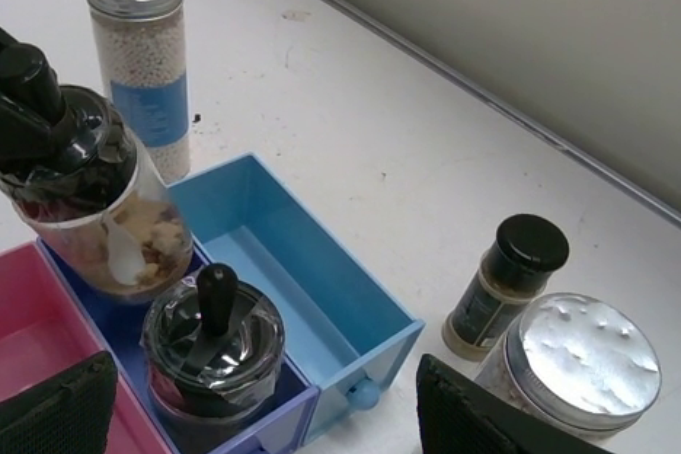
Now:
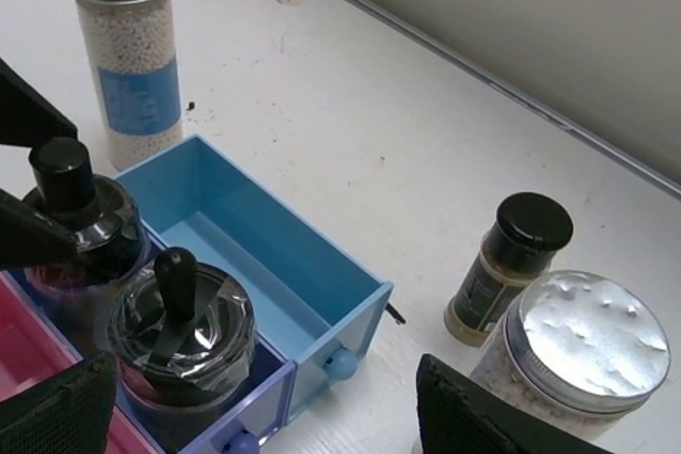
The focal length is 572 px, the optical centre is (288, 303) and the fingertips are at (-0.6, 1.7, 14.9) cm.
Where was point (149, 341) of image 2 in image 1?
[182, 350]
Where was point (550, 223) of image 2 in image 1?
[548, 244]
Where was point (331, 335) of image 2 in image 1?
[358, 365]
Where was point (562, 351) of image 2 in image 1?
[559, 370]
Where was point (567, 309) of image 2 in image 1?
[565, 330]
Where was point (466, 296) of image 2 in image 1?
[464, 311]
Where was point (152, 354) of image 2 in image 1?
[184, 363]
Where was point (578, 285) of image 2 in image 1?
[575, 308]
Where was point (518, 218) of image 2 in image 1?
[517, 239]
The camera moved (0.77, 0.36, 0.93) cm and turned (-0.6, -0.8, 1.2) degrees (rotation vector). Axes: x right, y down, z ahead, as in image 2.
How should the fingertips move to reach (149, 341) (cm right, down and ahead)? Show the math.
Same point in image 1: (182, 350)
Lens distortion: too large to triangulate
Estimated depth ≈ 23.1 cm
Right of the camera = (x − centre x) × depth ÷ focal length = (149 − 288) × 23.1 ÷ 572 = -5.6 cm
Down from the camera = (y − centre y) × depth ÷ focal length = (341 − 303) × 23.1 ÷ 572 = 1.5 cm
Offset = (right, down, depth) − fingertips = (-5.6, 1.5, 23.1) − (-0.6, 1.7, 14.9) = (-5.0, -0.2, 8.2) cm
Between the fingers? no
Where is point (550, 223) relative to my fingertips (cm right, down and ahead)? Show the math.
Same point in image 1: (548, 244)
Lens distortion: small
With the camera's turn undone = (548, 244) rotated by (0.6, 0.8, -1.2) degrees = (557, 232)
Disparity in y = 232 − 223 = 9 px, too small to triangulate
Estimated depth ≈ 30.4 cm
Right of the camera ≈ 14.1 cm
Down from the camera ≈ -4.3 cm
Offset = (right, down, depth) − fingertips = (14.1, -4.3, 30.4) − (-0.6, 1.7, 14.9) = (14.7, -6.0, 15.5) cm
Between the fingers? no
